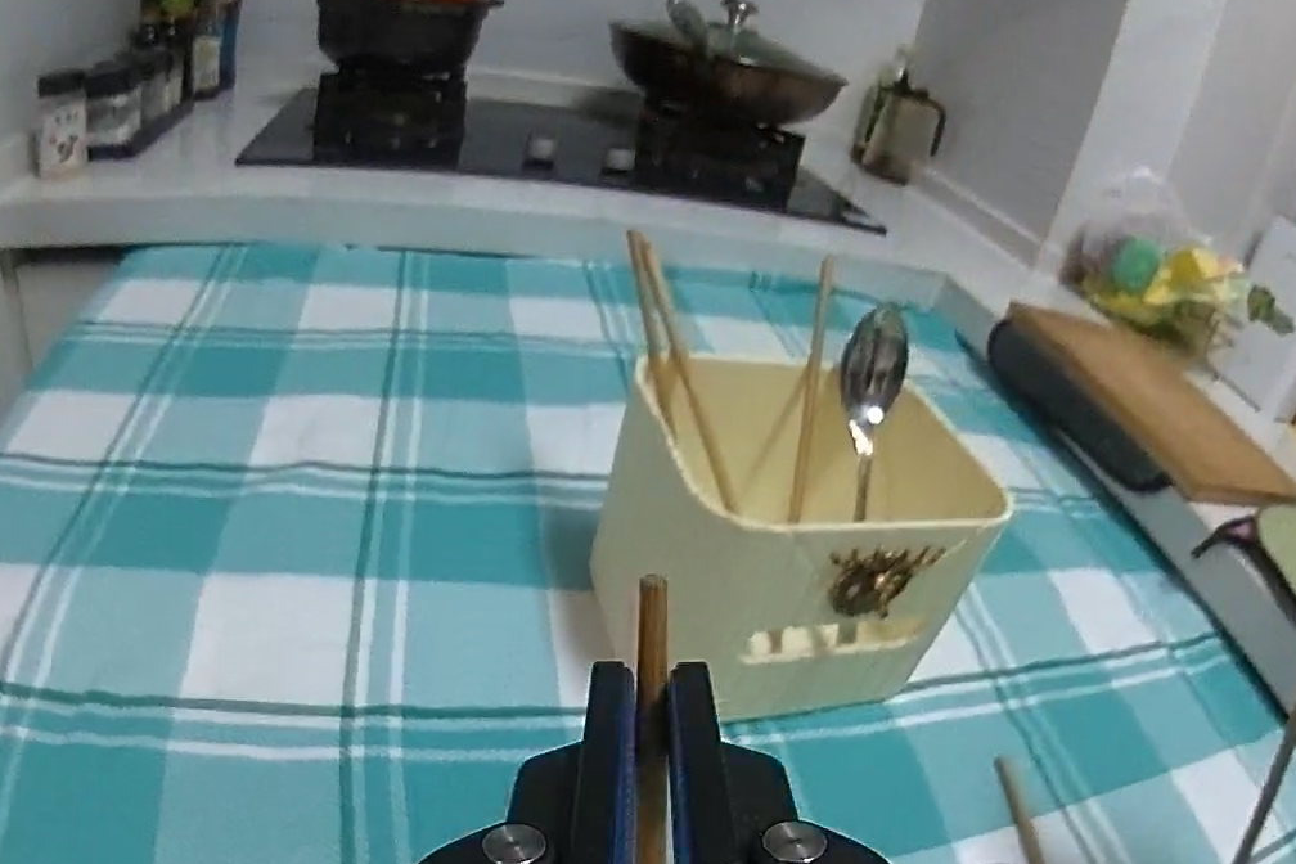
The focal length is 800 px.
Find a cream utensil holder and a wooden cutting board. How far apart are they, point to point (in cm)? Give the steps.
Cream utensil holder: at (823, 611), depth ≈ 32.2 cm
Wooden cutting board: at (1201, 449), depth ≈ 57.5 cm
Gap in the image plane ≈ 42.7 cm
Depth gap = 57.5 - 32.2 = 25.3 cm
Distance = sqrt(gap in the image plane^2 + depth gap^2) = sqrt(42.7^2 + 25.3^2) = 49.6 cm
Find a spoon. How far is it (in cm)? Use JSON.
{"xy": [873, 361], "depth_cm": 39.2}
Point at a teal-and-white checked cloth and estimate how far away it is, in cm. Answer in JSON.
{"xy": [251, 611], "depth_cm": 34.8}
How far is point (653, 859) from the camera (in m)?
0.123
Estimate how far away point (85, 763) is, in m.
0.259
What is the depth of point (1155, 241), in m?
0.831
